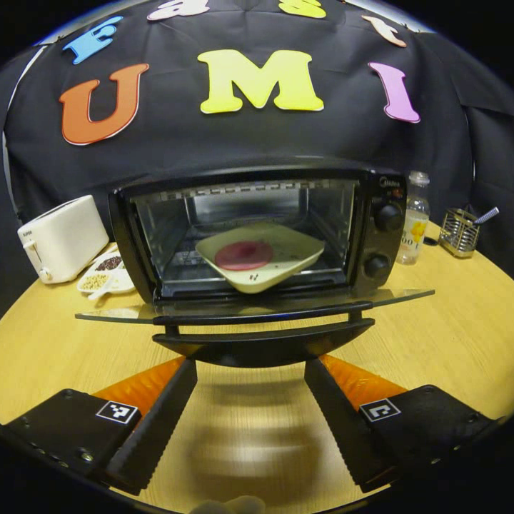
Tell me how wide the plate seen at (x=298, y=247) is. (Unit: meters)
0.134 meters or so.
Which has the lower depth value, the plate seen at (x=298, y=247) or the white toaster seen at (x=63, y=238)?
The plate is nearer.
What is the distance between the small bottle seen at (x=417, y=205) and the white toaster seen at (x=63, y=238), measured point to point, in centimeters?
About 63.7 centimeters.
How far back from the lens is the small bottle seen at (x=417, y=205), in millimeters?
287 millimeters from the camera.
